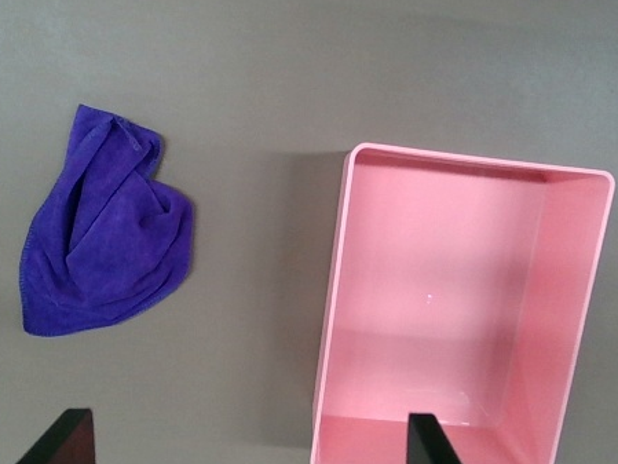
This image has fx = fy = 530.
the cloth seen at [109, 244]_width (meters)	0.164
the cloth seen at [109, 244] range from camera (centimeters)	54.0
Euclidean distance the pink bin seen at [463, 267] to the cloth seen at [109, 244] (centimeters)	37.7
